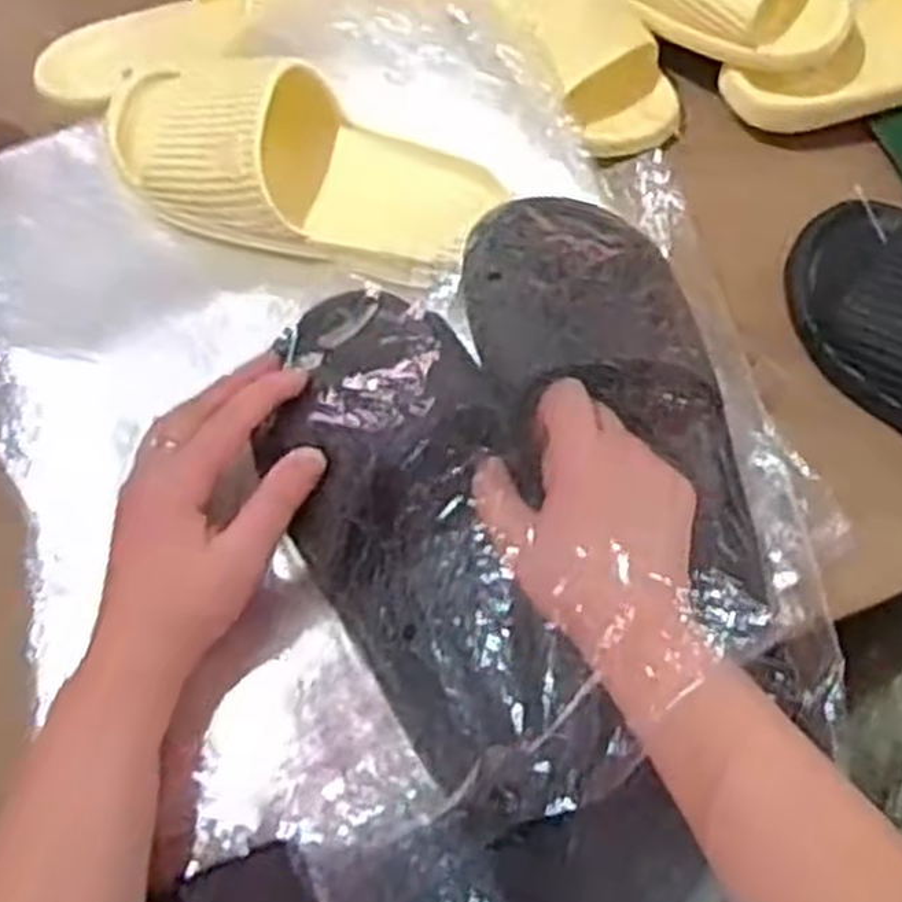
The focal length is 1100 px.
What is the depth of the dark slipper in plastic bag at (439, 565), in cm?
48.8
